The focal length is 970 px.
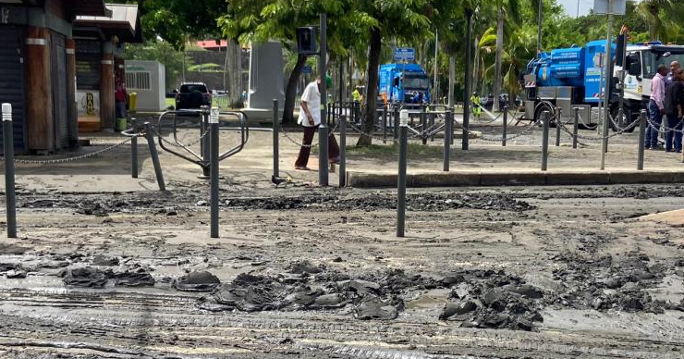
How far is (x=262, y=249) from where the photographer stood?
9.10 meters

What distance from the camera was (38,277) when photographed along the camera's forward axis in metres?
7.65

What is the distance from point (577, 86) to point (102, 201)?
87.7 feet

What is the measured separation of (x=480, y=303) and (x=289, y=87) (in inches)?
1196

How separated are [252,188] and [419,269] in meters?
6.68

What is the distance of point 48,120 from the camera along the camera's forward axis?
19404 mm

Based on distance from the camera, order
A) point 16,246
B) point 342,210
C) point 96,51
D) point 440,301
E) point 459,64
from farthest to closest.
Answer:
1. point 459,64
2. point 96,51
3. point 342,210
4. point 16,246
5. point 440,301

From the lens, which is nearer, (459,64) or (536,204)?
(536,204)

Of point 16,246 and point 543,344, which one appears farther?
point 16,246

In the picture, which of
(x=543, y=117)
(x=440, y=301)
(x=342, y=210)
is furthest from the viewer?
(x=543, y=117)

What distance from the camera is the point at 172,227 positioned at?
1052cm

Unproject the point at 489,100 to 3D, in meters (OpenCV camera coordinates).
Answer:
(9.39, -5.02, 62.18)

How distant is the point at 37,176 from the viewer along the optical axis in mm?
15818

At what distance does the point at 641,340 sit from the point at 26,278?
4.61 m

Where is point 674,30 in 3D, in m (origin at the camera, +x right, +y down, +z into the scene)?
(18.96, -8.45, 55.88)

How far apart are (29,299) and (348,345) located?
2538 mm

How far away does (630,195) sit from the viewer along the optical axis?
47.0 feet

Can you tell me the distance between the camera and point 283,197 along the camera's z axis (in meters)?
13.2

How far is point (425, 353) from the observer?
5.60 meters

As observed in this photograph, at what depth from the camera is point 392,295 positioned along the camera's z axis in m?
7.05

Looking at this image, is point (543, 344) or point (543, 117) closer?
point (543, 344)

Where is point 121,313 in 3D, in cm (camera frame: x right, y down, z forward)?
(-149, 90, 655)

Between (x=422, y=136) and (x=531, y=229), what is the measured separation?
8.95 m
